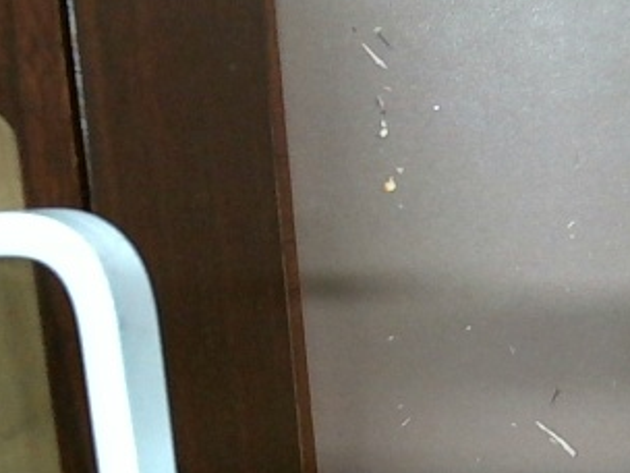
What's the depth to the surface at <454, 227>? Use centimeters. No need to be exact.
27
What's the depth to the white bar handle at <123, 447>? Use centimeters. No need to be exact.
13
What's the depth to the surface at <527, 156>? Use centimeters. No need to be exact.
26
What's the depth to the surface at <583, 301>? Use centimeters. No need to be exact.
26
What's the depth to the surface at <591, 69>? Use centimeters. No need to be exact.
25
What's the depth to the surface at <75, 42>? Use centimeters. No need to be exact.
18
